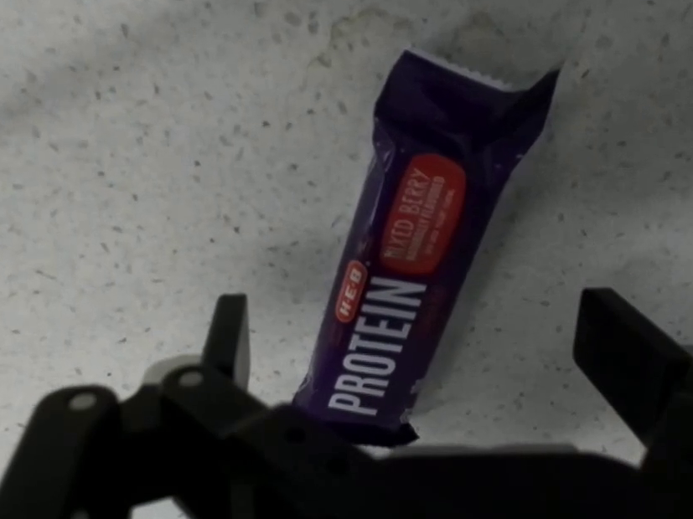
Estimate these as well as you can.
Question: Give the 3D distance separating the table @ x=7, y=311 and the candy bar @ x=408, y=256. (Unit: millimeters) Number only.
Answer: 129

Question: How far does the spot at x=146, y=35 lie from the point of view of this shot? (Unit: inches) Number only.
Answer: 6.0

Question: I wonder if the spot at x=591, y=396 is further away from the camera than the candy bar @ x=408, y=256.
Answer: Yes.

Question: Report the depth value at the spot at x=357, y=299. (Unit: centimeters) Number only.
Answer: 18.5

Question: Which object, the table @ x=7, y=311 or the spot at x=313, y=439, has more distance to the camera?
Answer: table @ x=7, y=311

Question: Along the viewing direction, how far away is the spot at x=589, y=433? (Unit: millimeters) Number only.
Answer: 259

